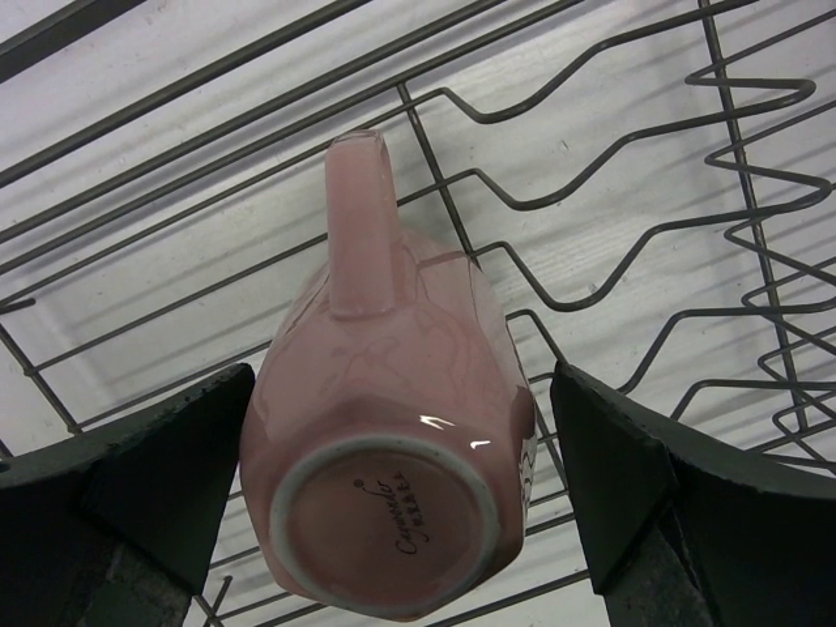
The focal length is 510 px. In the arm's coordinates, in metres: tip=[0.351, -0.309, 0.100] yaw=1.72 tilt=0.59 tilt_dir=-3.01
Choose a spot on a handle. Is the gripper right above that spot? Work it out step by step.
Handle: at (367, 280)
Spot straight below the gripper: (398, 401)
Error right in the picture ≈ -0.007 m
Error up in the picture ≈ 0.039 m
Picture right, in the arm's axes = (cos(yaw), sin(yaw)) = (cos(1.72), sin(1.72)) = (-0.149, 0.989)
Picture up, in the arm's axes = (-sin(yaw), cos(yaw)) = (-0.989, -0.149)
Move = error right · picture right + error up · picture up = -0.007 · (-0.149, 0.989) + 0.039 · (-0.989, -0.149) = (-0.038, -0.013) m
Goal = tip + move = (0.351, -0.309) + (-0.038, -0.013) = (0.313, -0.322) m
Length of the move = √((-0.038)² + (-0.013)²) = 0.040 m
Lined up (within 0.02 m)? 0.040 ≥ 0.02, so no
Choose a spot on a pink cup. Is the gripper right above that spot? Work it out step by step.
Pink cup: at (389, 440)
Spot straight below the gripper: (398, 401)
Error right in the picture ≈ -0.001 m
Error up in the picture ≈ 0.012 m (measured parallel to the ground, though from here the point appears below the landing spot)
Picture right, in the arm's axes = (cos(yaw), sin(yaw)) = (cos(1.72), sin(1.72)) = (-0.149, 0.989)
Picture up, in the arm's axes = (-sin(yaw), cos(yaw)) = (-0.989, -0.149)
Move = error right · picture right + error up · picture up = -0.001 · (-0.149, 0.989) + 0.012 · (-0.989, -0.149) = (-0.012, -0.003) m
Goal = tip + move = (0.351, -0.309) + (-0.012, -0.003) = (0.339, -0.312) m
Length of the move = √((-0.012)² + (-0.003)²) = 0.012 m
Lined up (within 0.02 m)? 0.012 < 0.02, so yes
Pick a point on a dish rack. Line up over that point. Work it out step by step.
Dish rack: at (640, 301)
Spot straight below the gripper: (398, 401)
Error right in the picture ≈ 0.111 m
Error up in the picture ≈ 0.011 m
Picture right, in the arm's axes = (cos(yaw), sin(yaw)) = (cos(1.72), sin(1.72)) = (-0.149, 0.989)
Picture up, in the arm's axes = (-sin(yaw), cos(yaw)) = (-0.989, -0.149)
Move = error right · picture right + error up · picture up = 0.111 · (-0.149, 0.989) + 0.011 · (-0.989, -0.149) = (-0.027, 0.108) m
Goal = tip + move = (0.351, -0.309) + (-0.027, 0.108) = (0.324, -0.201) m
Length of the move = √((-0.027)² + 0.108²) = 0.111 m
Lined up to begin with (within 0.02 m)? 0.111 ≥ 0.02, so no
